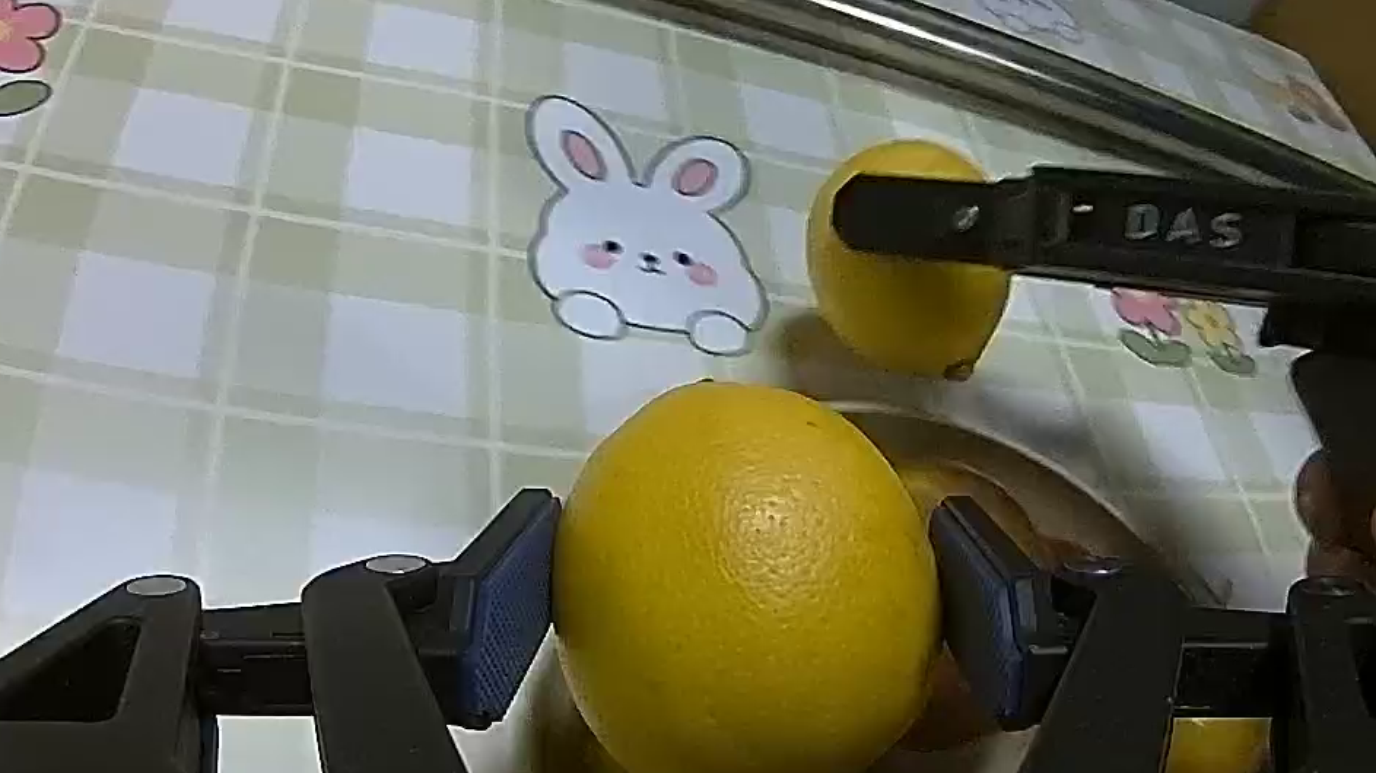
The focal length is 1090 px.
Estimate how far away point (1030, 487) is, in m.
0.276
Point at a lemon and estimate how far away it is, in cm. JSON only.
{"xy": [740, 579], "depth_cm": 11.8}
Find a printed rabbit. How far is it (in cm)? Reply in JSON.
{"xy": [626, 250], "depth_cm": 30.6}
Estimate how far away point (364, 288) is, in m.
0.257
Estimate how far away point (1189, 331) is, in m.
0.406
